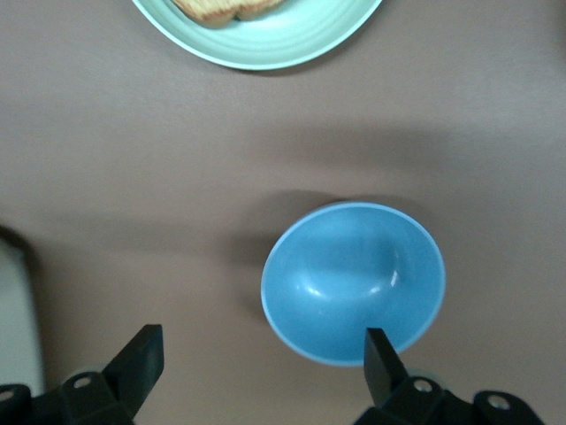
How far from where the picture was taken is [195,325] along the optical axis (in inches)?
12.85

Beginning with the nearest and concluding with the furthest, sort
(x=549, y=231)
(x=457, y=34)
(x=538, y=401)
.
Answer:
(x=457, y=34)
(x=549, y=231)
(x=538, y=401)

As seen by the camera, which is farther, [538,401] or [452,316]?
[538,401]

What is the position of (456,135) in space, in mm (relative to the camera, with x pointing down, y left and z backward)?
(-65, -137, -274)

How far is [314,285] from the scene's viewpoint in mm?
305

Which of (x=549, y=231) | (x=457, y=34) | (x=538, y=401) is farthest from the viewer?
(x=538, y=401)

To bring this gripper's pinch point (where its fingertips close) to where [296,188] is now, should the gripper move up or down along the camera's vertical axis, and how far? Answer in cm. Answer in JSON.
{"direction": "up", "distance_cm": 8.6}

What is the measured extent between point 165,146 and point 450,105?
229 millimetres

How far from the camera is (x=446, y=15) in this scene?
0.816 ft

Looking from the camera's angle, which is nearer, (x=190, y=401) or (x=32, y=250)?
(x=32, y=250)

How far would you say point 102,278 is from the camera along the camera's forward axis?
312 millimetres

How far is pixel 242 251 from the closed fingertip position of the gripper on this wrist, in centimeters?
14.6

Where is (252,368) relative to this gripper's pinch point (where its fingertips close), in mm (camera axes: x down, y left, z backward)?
(90, 23, -177)

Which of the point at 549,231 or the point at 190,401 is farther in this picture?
the point at 190,401

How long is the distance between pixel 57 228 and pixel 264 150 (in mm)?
196

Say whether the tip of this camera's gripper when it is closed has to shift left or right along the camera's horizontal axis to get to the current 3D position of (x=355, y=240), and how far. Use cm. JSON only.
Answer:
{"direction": "right", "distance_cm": 6.9}

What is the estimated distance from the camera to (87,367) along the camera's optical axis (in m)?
0.342

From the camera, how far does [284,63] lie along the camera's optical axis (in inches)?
9.26

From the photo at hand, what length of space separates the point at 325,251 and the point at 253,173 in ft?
0.297

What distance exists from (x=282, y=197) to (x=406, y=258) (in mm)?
115

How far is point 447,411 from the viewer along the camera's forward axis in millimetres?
98

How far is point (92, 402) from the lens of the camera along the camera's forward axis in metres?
0.095

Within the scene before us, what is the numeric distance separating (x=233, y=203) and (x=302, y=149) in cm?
7.3

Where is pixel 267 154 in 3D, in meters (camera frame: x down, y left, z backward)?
(-0.050, 0.015, -0.279)

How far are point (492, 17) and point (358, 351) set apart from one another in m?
0.275

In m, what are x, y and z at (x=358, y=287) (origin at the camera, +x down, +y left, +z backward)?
(0.063, -0.065, -0.306)

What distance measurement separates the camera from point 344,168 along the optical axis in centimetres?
28.2
